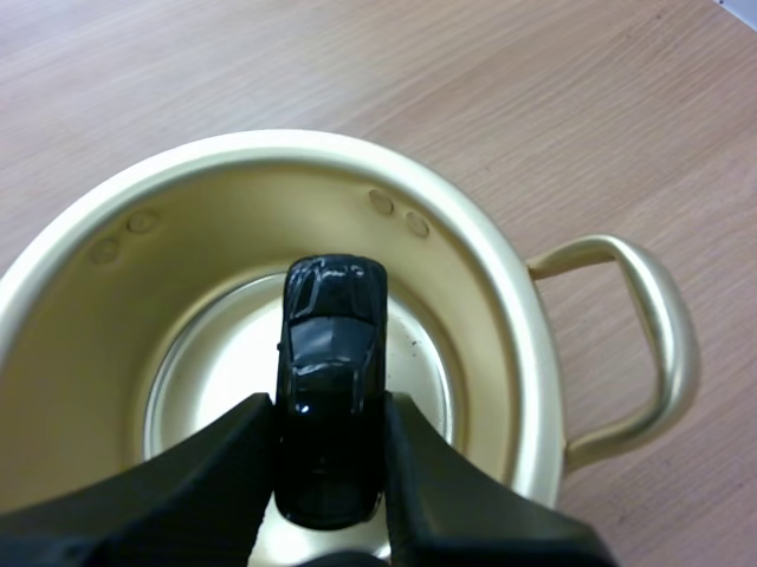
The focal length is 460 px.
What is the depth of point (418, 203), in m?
0.137
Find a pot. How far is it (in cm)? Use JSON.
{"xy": [484, 307], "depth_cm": 12.7}
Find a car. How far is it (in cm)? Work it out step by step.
Position in the image: (331, 391)
Edge pixels: (328, 530), (333, 256)
Apparent span = √((333 − 328)² + (530 − 256)²) = 274 px
Physical span ≈ 6.7 cm
Distance from the camera = focal length × physical span ÷ apparent span = 460 × 6.7 ÷ 274 = 11.2 cm
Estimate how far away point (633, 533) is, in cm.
16.4
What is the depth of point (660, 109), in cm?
23.5
